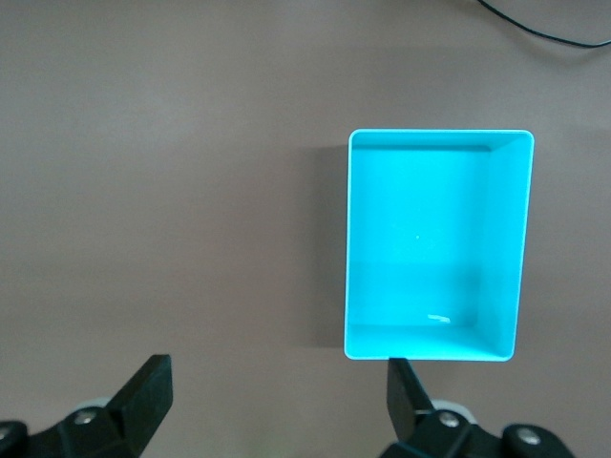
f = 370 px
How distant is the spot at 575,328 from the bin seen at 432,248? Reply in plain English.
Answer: It's about 279 mm.
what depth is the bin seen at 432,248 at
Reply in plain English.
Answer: The camera is 600 mm from the bin seen at 432,248.
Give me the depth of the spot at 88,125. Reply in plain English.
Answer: Somewhere near 585 mm.
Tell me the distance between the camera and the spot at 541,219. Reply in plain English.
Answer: Roughly 589 mm from the viewpoint.
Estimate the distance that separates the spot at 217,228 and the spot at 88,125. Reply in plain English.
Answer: The distance is about 262 mm.
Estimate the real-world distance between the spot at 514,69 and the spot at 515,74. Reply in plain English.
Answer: I'd say 9 mm.
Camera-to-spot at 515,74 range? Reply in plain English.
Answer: Somewhere near 560 mm.
